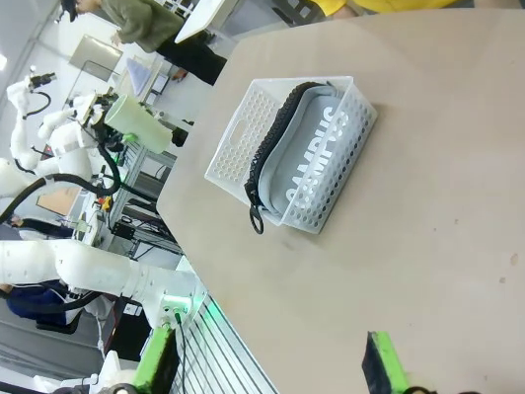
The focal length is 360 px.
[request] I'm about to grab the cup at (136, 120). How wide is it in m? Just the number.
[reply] 0.087
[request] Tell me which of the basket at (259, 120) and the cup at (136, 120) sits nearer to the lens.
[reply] basket
